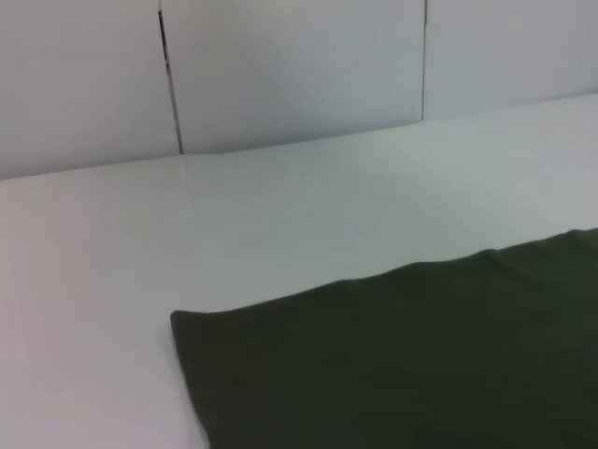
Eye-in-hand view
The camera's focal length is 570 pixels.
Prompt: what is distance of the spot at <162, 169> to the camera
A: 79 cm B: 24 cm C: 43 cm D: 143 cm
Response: A: 79 cm

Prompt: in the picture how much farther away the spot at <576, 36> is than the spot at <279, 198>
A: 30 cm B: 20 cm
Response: A: 30 cm

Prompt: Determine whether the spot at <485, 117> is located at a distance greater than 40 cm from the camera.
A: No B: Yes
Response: B: Yes

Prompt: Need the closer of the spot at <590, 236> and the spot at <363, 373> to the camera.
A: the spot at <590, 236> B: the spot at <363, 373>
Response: B: the spot at <363, 373>

